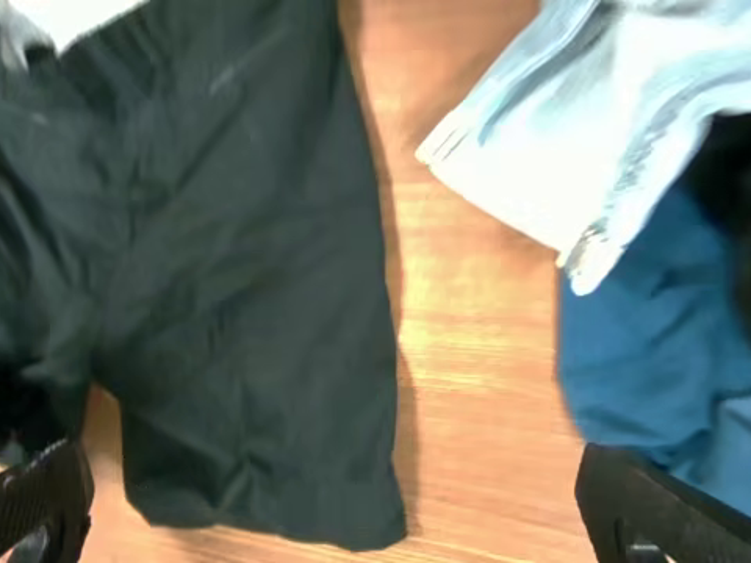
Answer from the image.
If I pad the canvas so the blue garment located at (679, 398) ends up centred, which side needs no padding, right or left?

Left

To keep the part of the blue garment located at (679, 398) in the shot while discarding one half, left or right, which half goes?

Left

